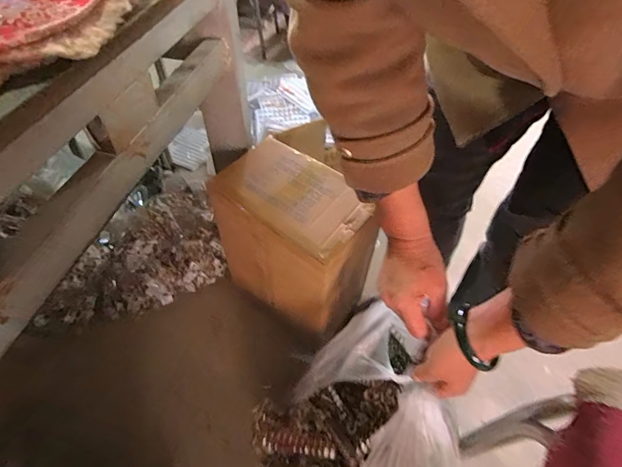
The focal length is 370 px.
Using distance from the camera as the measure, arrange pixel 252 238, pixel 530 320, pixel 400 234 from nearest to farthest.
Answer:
pixel 530 320 → pixel 400 234 → pixel 252 238

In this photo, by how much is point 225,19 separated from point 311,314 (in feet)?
1.715

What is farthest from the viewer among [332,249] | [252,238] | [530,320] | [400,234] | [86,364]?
[86,364]

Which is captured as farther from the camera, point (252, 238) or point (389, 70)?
point (252, 238)

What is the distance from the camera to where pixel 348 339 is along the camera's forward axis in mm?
572

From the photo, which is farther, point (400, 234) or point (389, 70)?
point (400, 234)

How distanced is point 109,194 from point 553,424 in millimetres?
534

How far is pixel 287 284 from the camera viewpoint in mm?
695

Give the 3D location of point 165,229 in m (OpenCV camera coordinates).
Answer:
(-0.345, -0.010, 0.883)

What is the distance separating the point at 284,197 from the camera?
632 millimetres

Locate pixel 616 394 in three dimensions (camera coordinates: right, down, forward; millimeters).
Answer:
(292, 154, 355)

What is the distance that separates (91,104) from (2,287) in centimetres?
16.7

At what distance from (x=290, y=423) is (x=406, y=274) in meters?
0.372

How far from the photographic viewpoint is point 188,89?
1.593ft

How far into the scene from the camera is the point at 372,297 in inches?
36.08

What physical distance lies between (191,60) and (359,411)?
62.1 centimetres

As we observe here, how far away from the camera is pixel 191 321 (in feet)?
3.113

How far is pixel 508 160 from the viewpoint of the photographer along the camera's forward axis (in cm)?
55.1

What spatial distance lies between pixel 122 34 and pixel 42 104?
10.7 cm

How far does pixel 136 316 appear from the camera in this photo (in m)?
0.910

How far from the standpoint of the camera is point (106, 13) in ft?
0.995

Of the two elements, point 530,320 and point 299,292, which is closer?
point 530,320

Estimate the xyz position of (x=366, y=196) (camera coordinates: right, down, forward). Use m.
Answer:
(0.061, -0.040, 0.409)
